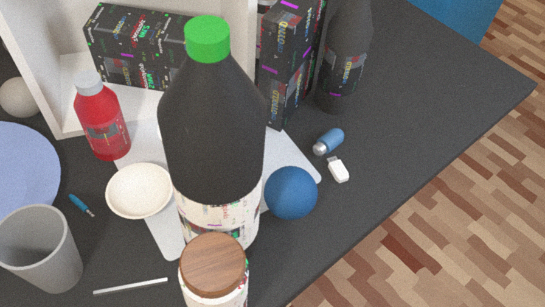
Query: ok so the ball near 290,192 and the plug near 328,142, which one is further away from the camera in this shot
Answer in a sentence.
Result: Checking the ball near 290,192 against the plug near 328,142, the farther from the camera turns out to be the plug.
Query: please estimate depth for the bottle near 214,137
(in mm) A rough figure will do. Answer in a sentence.
Result: The bottle near 214,137 lies at roughly 323mm from the camera.
Query: From the camera, how far is the surface at 325,102 in mm? A rough figure will do. Answer in a sentence.
Result: Seen from the camera, the surface at 325,102 lies at a depth of 658mm.
Query: the depth at the box near 136,45 in mm? A rough figure will do. Answer in a sentence.
Result: Measured from the camera, the box near 136,45 is 596mm away.
Query: Please tell me the depth of the surface at 342,172 as seen from the camera. (in mm) A rough figure will do. Answer in a sentence.
Result: The range from the camera to the surface at 342,172 is 599mm.
Query: Any idea how far the box near 136,45 is from the plug near 328,142 in mm? A rough figure will do. Answer in a sentence.
Result: The Euclidean distance from the box near 136,45 to the plug near 328,142 measures 292mm.
